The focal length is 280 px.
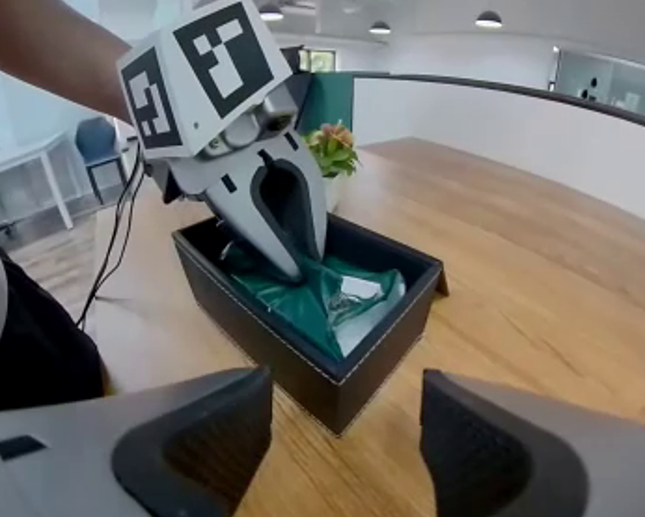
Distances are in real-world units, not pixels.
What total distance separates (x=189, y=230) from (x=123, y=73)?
5.96 inches

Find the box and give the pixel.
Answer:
(371, 370)

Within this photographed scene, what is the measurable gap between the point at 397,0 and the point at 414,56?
52.50 inches

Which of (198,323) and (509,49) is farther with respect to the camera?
(509,49)

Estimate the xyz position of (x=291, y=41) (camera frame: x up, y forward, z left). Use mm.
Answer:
(4209, 4648, 703)

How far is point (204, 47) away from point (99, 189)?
3.781 m

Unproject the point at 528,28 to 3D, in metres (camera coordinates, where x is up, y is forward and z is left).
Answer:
(4.229, 3.402, -3.734)

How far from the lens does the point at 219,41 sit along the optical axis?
0.126 m

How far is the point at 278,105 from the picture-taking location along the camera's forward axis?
169 mm

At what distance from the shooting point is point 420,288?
7.55 inches

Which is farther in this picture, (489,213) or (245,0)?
(489,213)

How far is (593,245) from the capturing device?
381 millimetres

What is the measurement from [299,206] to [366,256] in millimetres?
76

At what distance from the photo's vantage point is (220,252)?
28.9 cm

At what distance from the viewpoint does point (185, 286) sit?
33.7 cm

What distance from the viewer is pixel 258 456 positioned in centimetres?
10.8

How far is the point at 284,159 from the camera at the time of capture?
212 millimetres

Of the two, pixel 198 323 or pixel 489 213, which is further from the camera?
pixel 489 213
